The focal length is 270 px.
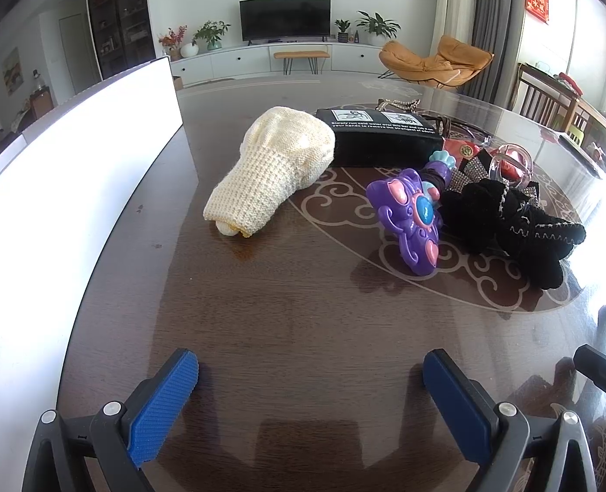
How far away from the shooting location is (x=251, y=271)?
0.478ft

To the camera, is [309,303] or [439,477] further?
[309,303]

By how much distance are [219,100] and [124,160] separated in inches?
9.54

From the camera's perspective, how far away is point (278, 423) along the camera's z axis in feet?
0.306

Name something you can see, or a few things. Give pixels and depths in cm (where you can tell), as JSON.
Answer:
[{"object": "tall white panel", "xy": [55, 200]}, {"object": "black box", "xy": [380, 141], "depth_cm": 19.7}, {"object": "purple butterfly-shaped toy", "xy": [411, 216], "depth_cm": 12.9}]

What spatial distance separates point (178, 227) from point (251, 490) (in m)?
0.163

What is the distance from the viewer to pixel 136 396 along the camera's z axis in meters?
0.066

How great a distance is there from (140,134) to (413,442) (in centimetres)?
31.0

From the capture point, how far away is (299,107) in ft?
1.054

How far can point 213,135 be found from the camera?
271 mm

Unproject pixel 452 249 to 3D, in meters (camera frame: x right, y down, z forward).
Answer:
(0.096, 0.000, 0.154)

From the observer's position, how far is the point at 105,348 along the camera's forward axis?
0.113m

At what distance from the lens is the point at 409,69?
1504 millimetres

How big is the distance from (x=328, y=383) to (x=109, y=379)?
11.5 centimetres

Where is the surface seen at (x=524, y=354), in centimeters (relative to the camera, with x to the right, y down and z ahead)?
(12.6, 5.7, 10.3)

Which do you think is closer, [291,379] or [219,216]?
[291,379]

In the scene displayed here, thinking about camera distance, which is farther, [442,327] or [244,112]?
[244,112]

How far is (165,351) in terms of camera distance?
11.4 centimetres
